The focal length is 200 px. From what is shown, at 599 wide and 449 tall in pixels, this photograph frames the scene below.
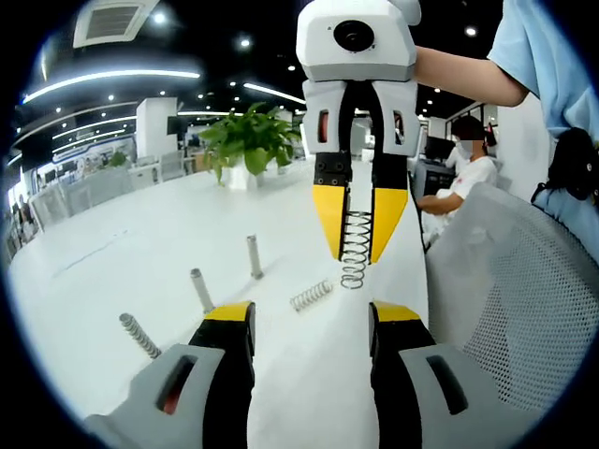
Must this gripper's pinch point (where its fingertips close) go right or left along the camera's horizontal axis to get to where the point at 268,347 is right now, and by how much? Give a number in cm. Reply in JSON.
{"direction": "left", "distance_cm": 3.9}

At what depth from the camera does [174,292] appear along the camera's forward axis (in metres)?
0.201

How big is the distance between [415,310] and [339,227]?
159mm

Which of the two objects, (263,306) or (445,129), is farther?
(445,129)

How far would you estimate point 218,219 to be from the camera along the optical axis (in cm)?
42.5

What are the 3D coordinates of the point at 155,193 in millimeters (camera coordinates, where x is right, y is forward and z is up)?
(-653, 671, 111)

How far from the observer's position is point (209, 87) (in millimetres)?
3824

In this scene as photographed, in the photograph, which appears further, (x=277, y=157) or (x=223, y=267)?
(x=277, y=157)

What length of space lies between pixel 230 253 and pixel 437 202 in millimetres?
941

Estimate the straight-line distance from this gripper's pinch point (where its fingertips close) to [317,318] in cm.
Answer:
8.5

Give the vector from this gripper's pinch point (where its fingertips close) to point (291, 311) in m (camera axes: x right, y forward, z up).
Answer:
(-0.020, 0.080, -0.041)

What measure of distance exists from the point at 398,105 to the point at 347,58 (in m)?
0.046

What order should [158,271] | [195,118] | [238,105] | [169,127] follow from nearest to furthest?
1. [158,271]
2. [169,127]
3. [195,118]
4. [238,105]

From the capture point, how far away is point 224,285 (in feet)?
0.742

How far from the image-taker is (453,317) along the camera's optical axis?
154 mm

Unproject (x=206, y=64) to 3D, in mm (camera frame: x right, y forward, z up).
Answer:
(-2135, 2835, 3293)

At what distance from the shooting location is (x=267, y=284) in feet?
0.771

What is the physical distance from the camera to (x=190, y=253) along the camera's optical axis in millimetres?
289

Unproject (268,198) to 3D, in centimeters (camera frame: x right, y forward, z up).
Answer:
(-11.4, 57.6, 5.9)

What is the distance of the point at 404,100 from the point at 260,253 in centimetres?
27.7

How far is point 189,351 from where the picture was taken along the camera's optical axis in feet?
0.177

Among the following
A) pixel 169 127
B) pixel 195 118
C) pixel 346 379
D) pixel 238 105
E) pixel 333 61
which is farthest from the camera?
pixel 238 105

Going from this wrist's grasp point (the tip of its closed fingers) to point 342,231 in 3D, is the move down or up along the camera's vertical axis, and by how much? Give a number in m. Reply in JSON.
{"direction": "up", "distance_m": 0.051}

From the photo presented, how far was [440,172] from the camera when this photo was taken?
6.570ft

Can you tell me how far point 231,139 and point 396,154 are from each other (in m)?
0.571

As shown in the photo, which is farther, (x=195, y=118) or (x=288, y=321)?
(x=195, y=118)

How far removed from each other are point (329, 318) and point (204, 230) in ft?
1.004
